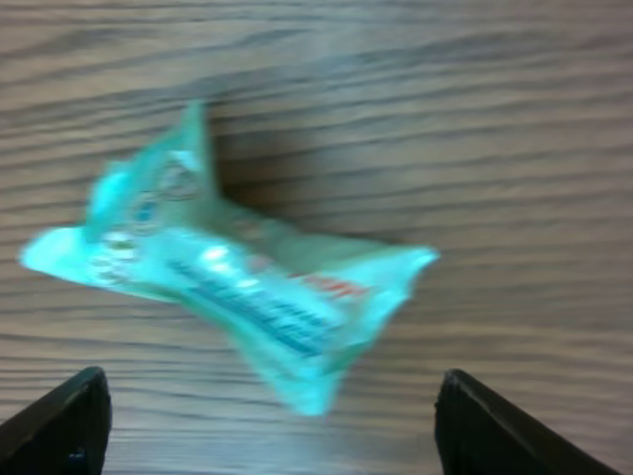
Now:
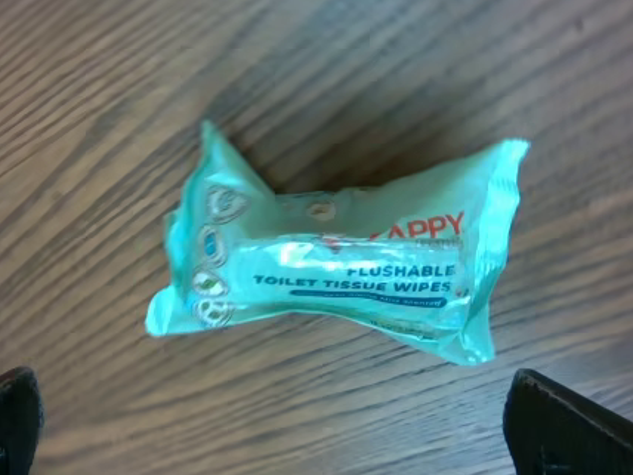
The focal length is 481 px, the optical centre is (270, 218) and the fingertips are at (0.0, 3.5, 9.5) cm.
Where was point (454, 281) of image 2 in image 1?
[331, 341]
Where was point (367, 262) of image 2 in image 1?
[274, 293]
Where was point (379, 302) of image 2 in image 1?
[261, 330]
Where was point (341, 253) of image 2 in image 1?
[258, 275]
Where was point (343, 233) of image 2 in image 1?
[273, 260]
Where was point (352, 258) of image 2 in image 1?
[264, 284]
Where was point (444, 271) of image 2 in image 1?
[329, 329]
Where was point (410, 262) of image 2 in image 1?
[307, 310]
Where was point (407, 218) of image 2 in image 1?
[325, 272]
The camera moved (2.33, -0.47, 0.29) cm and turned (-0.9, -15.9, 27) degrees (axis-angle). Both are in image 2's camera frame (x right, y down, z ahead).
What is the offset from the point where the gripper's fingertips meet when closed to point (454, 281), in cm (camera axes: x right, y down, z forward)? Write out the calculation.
In image 1: (331, 341)
Lens distortion: small
Without the rotation = (331, 341) rotated by (0.9, 15.9, -27) degrees = (524, 267)
Parallax in x = 524 - 454 = 70 px
Pixels from centre = 524 - 270 = 254 px
Depth = (focal length * move right - pixels from centre * move ahead) / parallax = (481 * 2.33 - 254 * 0.29) / 70 = (1120.73 - 73.66) / 70 = 1047.07 / 70 = 15.0 cm
Right of the camera = (x - centre x) * depth / focal length = (454 - 270) * 15.0 / 481 = 5.7 cm
Down from the camera = (y - centre y) * depth / focal length = (281 - 218) * 15.0 / 481 = 2.0 cm
From the fingertips = (right, down, depth) - fingertips = (5.7, 2.0, 15.0) - (0.0, 3.5, 9.5) = (5.7, -1.5, 5.5) cm
Would the fingertips close on that exact spot? no
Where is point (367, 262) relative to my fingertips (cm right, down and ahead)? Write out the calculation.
In image 1: (274, 293)
Lens distortion: small
Without the rotation = (274, 293) rotated by (0.9, 15.9, -27) degrees = (440, 247)
Parallax in x = 440 - 367 = 73 px
Pixels from centre = 440 - 270 = 170 px
Depth = (focal length * move right - pixels from centre * move ahead) / parallax = (481 * 2.33 - 170 * 0.29) / 73 = (1120.73 - 49.3) / 73 = 1071.43 / 73 = 14.7 cm
Right of the camera = (x - centre x) * depth / focal length = (367 - 270) * 14.7 / 481 = 3.0 cm
Down from the camera = (y - centre y) * depth / focal length = (262 - 218) * 14.7 / 481 = 1.3 cm
From the fingertips = (right, down, depth) - fingertips = (3.0, 1.3, 14.7) - (0.0, 3.5, 9.5) = (3.0, -2.2, 5.2) cm
Would the fingertips close on that exact spot? no
